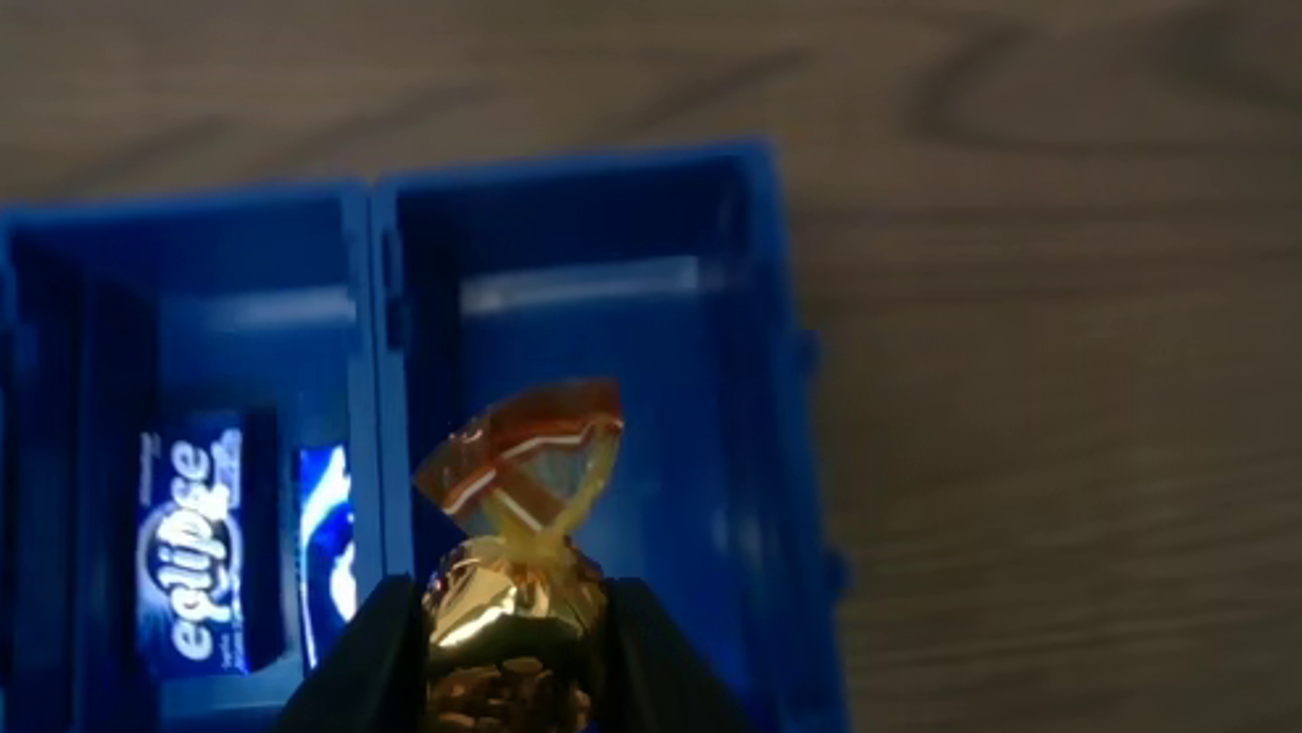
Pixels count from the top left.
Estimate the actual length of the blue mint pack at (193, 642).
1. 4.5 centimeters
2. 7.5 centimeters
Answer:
2.
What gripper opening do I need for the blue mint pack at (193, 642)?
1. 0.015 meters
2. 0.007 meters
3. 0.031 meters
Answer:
3.
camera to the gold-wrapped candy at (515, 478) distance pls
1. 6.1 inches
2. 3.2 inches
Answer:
2.
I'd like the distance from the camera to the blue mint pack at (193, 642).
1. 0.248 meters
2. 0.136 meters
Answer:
1.
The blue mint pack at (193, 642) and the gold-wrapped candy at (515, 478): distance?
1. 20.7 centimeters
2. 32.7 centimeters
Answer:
1.
